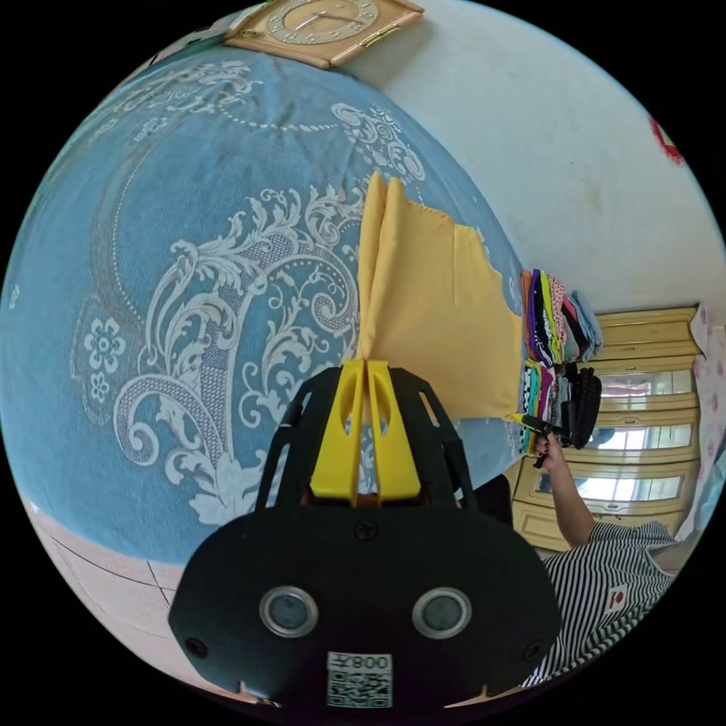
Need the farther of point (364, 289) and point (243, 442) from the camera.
point (364, 289)
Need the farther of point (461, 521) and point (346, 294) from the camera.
point (346, 294)
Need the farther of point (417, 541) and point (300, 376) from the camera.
point (300, 376)
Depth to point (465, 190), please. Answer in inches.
17.8
